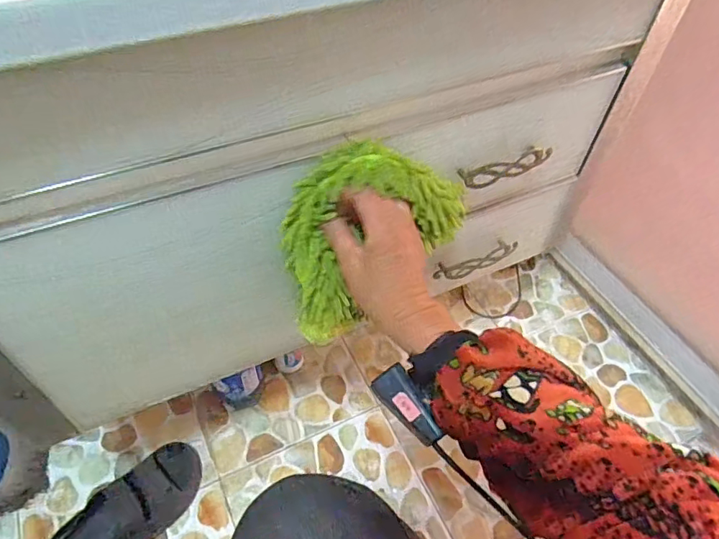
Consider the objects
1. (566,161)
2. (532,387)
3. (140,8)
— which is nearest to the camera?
(532,387)

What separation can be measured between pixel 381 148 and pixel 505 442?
26.1 centimetres

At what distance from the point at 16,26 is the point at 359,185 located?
0.306 m

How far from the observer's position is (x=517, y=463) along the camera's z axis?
372 millimetres

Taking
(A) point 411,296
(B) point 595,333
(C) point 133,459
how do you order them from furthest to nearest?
(B) point 595,333
(C) point 133,459
(A) point 411,296

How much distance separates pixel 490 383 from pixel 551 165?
1.220 ft

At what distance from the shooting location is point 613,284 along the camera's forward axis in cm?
107.5

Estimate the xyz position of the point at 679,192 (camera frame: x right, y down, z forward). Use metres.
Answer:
(0.569, -0.136, 0.914)

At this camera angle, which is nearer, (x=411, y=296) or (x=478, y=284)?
(x=411, y=296)

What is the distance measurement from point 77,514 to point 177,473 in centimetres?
14.9

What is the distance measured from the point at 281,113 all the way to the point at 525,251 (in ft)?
1.205

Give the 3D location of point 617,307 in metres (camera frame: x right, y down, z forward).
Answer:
(0.540, 0.079, 1.074)

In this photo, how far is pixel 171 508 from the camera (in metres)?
0.812

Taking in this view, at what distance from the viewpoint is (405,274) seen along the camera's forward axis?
43.8 centimetres

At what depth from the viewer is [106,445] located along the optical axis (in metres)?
0.882

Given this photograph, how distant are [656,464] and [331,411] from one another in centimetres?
66.9

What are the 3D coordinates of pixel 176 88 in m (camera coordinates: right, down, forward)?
(-0.186, -0.185, 0.523)

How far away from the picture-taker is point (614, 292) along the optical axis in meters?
1.078

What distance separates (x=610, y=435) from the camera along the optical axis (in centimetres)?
34.7

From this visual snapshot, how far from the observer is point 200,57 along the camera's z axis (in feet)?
1.737

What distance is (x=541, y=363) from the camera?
1.263ft

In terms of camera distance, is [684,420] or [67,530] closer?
[67,530]

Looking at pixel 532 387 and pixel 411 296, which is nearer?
pixel 532 387
